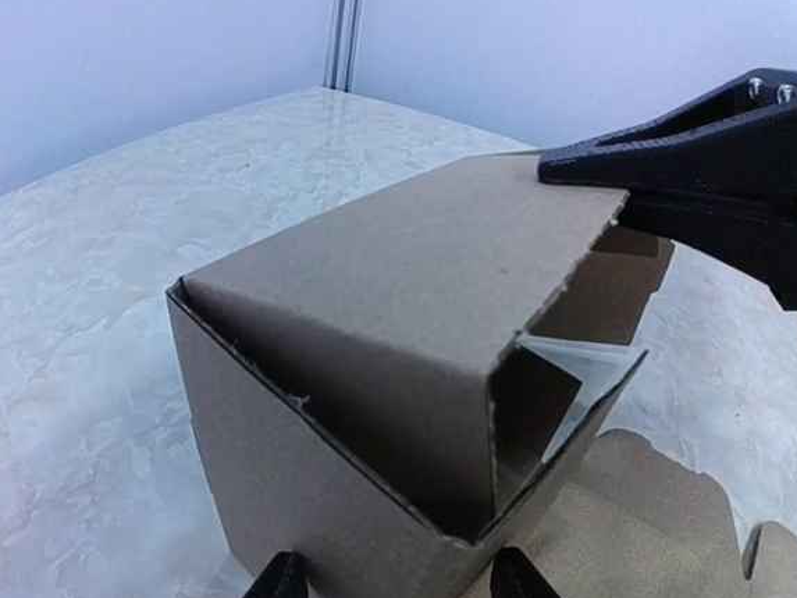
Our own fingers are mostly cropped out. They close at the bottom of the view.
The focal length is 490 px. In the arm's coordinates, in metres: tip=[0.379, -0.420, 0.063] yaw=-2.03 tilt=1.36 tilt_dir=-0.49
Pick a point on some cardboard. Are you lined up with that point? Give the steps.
Cardboard: at (634, 543)
Spot straight below the gripper: (396, 570)
Error right in the picture ≈ 0.098 m
Error up in the picture ≈ 0.030 m
Picture right, in the arm's axes = (cos(yaw), sin(yaw)) = (cos(-2.03), sin(-2.03)) = (-0.443, -0.896)
Picture up, in the arm's axes = (-sin(yaw), cos(yaw)) = (0.896, -0.443)
Move = error right · picture right + error up · picture up = 0.098 · (-0.443, -0.896) + 0.030 · (0.896, -0.443) = (-0.017, -0.101) m
New position = tip + move = (0.379, -0.420) + (-0.017, -0.101) = (0.362, -0.521) m
Length of the move = √((-0.017)² + (-0.101)²) = 0.102 m
Lined up (within 0.02 m)? 0.102 ≥ 0.02, so no
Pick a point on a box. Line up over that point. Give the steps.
Box: at (399, 392)
Spot straight below the gripper: (396, 570)
Error right in the picture ≈ -0.007 m
Error up in the picture ≈ -0.002 m
Picture right, in the arm's axes = (cos(yaw), sin(yaw)) = (cos(-2.03), sin(-2.03)) = (-0.443, -0.896)
Picture up, in the arm's axes = (-sin(yaw), cos(yaw)) = (0.896, -0.443)
Move = error right · picture right + error up · picture up = -0.007 · (-0.443, -0.896) + (-0.002) · (0.896, -0.443) = (0.001, 0.007) m
New position = tip + move = (0.379, -0.420) + (0.001, 0.007) = (0.380, -0.413) m
Length of the move = √(0.001² + 0.007²) = 0.007 m
Already lined up (within 0.02 m)? 0.007 < 0.02, so yes
